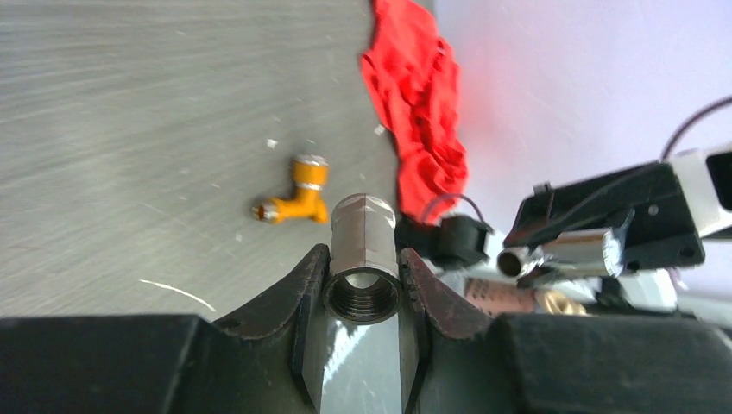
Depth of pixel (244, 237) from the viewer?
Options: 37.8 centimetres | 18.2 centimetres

37.8 centimetres

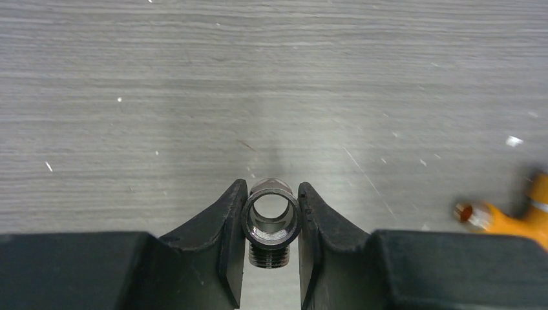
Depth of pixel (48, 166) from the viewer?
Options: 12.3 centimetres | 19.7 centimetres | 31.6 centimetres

19.7 centimetres

